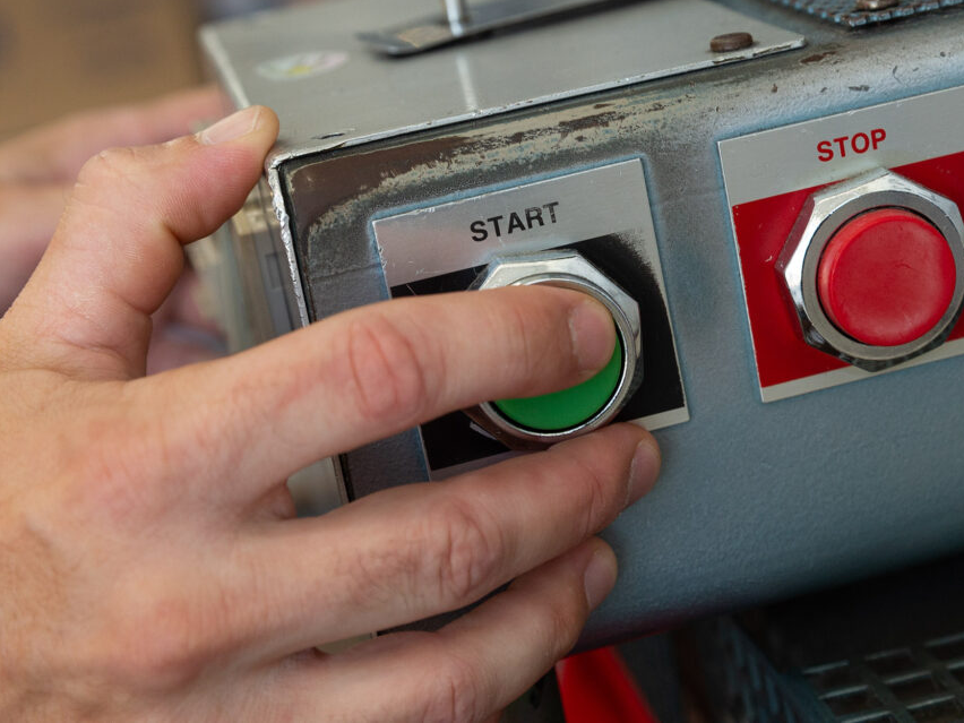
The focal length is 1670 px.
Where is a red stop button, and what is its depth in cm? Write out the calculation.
Pixel: (886, 277)
Edges: (834, 323), (939, 232)
Apparent span = √((939 - 834)² + (323 - 232)²) = 139 px
Physical span ≈ 2.6 cm
Depth = focal length × physical span / apparent span = 1670 × 2.6 / 139 = 31.2 cm
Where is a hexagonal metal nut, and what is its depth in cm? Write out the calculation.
Pixel: (833, 221)
Edges: (814, 345), (915, 183)
Apparent span = √((915 - 814)² + (345 - 183)²) = 191 px
Physical span ≈ 3.7 cm
Depth = focal length × physical span / apparent span = 1670 × 3.7 / 191 = 32.4 cm
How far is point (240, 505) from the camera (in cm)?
30.6
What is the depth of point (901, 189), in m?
0.32
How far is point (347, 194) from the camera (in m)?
0.31
